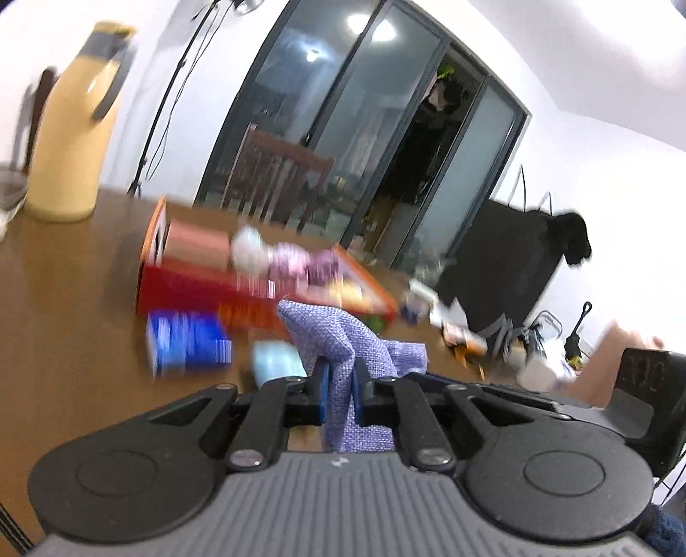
[request] Next: the surface at x=362, y=156 or the blue packet at pixel x=188, y=340, which is closer to the camera?
[reply] the blue packet at pixel x=188, y=340
[request] Next: the surface at x=455, y=52 or the red box at pixel x=206, y=287, which is closer to the camera?
[reply] the red box at pixel x=206, y=287
[request] Next: the surface at x=173, y=205 or the purple woven drawstring pouch at pixel x=339, y=338, which is closer to the camera?
[reply] the purple woven drawstring pouch at pixel x=339, y=338
